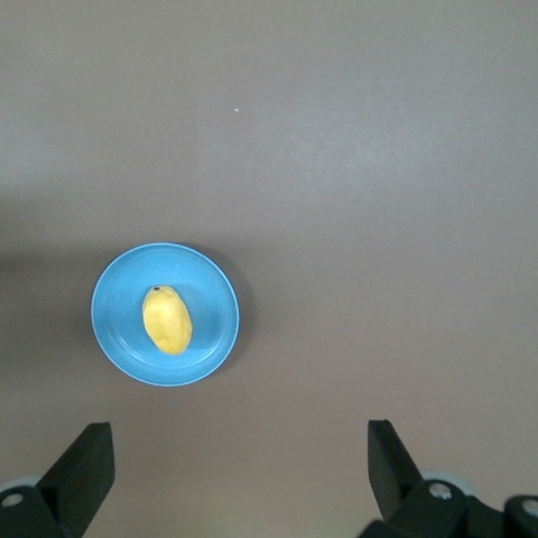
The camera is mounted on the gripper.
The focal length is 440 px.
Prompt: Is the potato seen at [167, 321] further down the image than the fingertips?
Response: No.

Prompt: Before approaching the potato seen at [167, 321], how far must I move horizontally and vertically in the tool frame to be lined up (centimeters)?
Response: It's 11 centimeters to the left and 4 centimeters down.

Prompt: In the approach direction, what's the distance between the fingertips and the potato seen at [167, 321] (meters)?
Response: 0.36 meters along the approach axis.

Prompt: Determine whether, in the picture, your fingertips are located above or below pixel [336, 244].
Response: In the picture, the fingertips are below pixel [336, 244].

